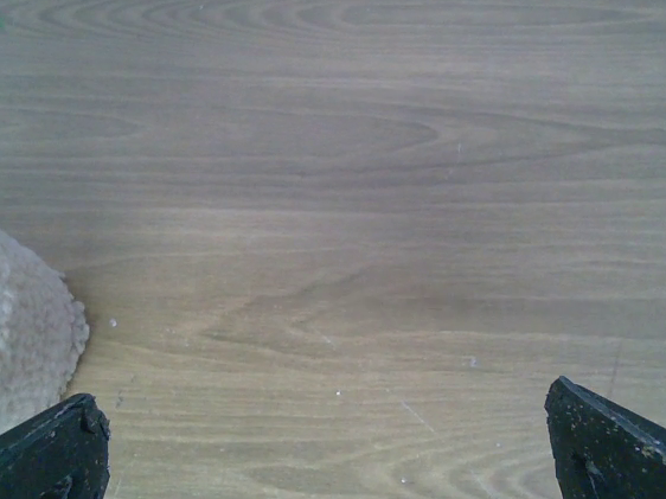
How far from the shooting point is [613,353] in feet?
0.651

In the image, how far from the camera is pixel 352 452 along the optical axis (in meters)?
0.189

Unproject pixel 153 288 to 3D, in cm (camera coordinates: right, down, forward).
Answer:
(-8.3, 1.8, 21.3)

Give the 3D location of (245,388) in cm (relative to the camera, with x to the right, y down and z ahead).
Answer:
(-3.8, 6.0, 19.9)

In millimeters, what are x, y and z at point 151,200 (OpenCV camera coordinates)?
(-90, -24, 227)

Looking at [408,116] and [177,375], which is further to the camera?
[408,116]

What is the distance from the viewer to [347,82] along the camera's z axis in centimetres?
24.5

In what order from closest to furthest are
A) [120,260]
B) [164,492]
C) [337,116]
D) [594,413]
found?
[594,413]
[164,492]
[120,260]
[337,116]

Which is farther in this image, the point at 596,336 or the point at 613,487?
the point at 596,336

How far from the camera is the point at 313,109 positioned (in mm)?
240

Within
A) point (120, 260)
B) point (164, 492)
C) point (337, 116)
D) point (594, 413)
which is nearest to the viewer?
point (594, 413)

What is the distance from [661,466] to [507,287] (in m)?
0.150

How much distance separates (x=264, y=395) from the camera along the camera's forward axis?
0.197m

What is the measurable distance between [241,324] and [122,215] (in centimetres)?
8.2

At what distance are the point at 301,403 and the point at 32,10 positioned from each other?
27.2 cm

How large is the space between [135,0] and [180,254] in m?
0.161

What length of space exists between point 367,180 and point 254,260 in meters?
0.067

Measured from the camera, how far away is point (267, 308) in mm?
209

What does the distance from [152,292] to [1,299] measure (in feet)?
0.231

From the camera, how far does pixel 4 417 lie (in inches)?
6.28

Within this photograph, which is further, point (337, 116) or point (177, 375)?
point (337, 116)

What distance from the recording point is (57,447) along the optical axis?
0.076 metres

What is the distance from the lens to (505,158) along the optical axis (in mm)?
228
